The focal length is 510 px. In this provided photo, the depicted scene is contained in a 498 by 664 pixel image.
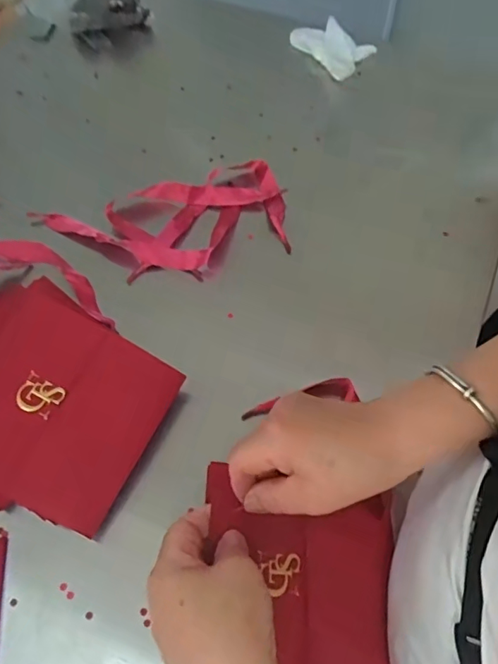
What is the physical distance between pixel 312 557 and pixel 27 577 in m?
0.207

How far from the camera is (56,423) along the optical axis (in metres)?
0.383

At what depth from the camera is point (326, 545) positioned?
0.355m

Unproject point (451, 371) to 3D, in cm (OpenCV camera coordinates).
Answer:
(12.4, 2.4, 30.9)

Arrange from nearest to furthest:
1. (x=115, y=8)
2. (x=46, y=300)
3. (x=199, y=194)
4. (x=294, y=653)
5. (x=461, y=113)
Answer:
(x=294, y=653)
(x=46, y=300)
(x=199, y=194)
(x=461, y=113)
(x=115, y=8)

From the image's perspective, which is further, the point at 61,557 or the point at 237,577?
the point at 61,557

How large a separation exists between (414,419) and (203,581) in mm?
151

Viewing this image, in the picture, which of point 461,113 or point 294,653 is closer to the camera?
point 294,653

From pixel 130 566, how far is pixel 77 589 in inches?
1.54

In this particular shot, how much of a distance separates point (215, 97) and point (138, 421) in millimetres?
449

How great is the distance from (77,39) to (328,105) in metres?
0.349

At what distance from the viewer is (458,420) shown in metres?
0.295

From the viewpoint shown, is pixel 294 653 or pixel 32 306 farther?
pixel 32 306

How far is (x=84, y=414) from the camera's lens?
389mm

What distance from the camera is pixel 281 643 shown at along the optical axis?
0.326m

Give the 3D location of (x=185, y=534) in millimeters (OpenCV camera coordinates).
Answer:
(-39, 124, 310)

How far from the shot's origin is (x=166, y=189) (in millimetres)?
541

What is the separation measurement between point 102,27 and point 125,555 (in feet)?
2.161

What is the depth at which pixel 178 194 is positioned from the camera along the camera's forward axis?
53.8 cm

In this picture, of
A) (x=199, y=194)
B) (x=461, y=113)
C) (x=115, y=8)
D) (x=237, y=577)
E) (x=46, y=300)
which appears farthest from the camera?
(x=115, y=8)

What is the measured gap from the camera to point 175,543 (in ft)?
0.984

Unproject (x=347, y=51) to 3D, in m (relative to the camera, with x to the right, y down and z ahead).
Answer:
(0.126, -0.358, 0.646)

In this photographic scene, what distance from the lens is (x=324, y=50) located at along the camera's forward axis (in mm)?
645
